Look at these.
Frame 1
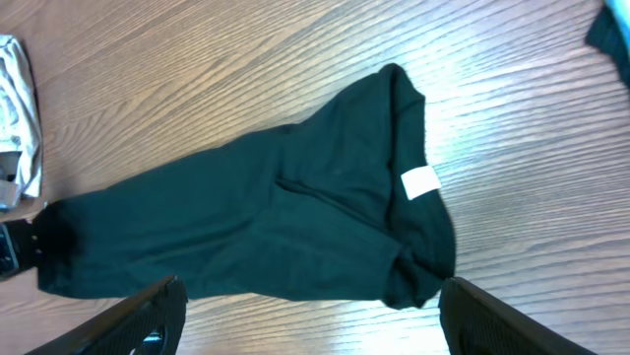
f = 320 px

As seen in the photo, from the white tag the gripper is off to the left.
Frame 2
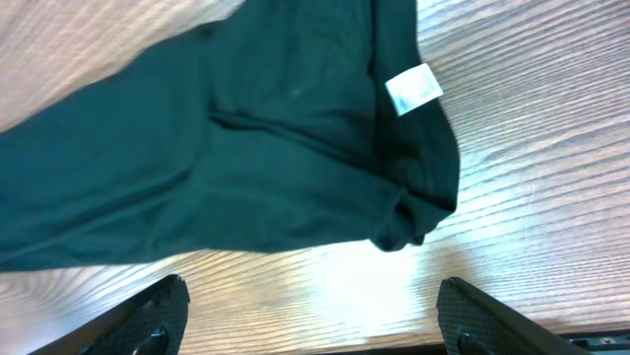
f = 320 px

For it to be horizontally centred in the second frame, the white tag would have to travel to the left.
